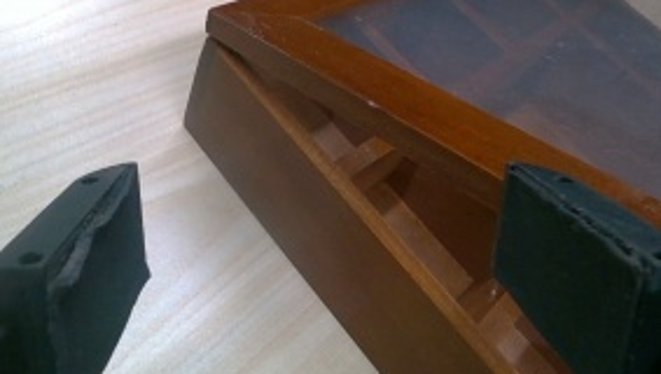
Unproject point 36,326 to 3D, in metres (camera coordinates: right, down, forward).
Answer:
(-0.038, 0.018, 0.062)

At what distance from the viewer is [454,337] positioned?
0.16 meters

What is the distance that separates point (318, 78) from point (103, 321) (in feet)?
0.34

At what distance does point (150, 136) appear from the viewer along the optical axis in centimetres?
20.2

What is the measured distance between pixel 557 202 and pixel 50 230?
77 millimetres

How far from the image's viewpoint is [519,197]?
0.09 m

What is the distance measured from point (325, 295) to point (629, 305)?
0.434 feet

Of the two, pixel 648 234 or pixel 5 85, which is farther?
pixel 5 85

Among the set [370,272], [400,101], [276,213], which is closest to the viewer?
[400,101]

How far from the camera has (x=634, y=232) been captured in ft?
0.24

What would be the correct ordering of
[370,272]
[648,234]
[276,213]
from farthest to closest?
[276,213] → [370,272] → [648,234]

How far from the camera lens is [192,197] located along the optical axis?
19.6cm

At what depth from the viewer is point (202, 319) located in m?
0.17

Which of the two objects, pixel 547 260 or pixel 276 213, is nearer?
pixel 547 260

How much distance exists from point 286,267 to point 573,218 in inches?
5.21

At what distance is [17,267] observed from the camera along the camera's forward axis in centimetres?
6.0

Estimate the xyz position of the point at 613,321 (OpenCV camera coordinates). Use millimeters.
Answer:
(37, 18, 73)

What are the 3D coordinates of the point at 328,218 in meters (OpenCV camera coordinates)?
(-0.001, 0.011, 0.175)

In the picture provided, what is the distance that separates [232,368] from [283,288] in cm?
3.5

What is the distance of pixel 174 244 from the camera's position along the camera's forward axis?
0.602 feet

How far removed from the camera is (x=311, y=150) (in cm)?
17.0

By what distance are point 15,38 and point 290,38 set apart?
124mm

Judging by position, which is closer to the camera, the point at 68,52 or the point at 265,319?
the point at 265,319
